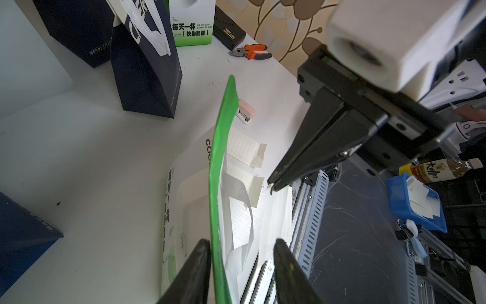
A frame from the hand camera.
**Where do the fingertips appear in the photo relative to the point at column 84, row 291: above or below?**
The fingertips appear above the point at column 84, row 291 in the photo.

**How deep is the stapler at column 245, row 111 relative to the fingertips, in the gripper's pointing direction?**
Around 40.2 centimeters to go.

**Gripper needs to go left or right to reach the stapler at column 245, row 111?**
Confirmed: right.

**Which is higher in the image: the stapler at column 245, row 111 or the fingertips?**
The stapler at column 245, row 111 is higher in the image.

